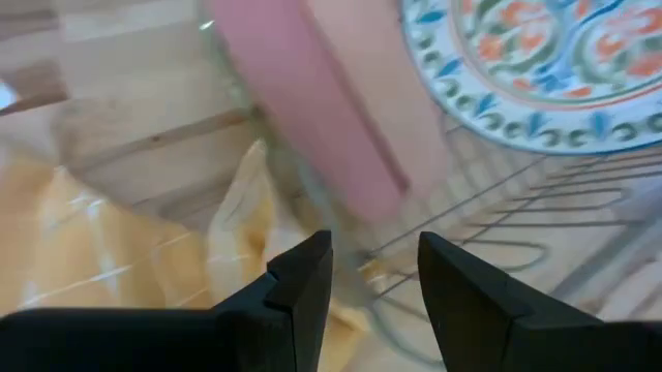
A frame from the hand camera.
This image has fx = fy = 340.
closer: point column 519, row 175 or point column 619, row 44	Point column 619, row 44
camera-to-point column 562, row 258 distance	32.5 cm
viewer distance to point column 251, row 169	25.8 cm
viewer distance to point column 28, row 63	23.6 cm
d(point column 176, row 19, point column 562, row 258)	41.6 cm
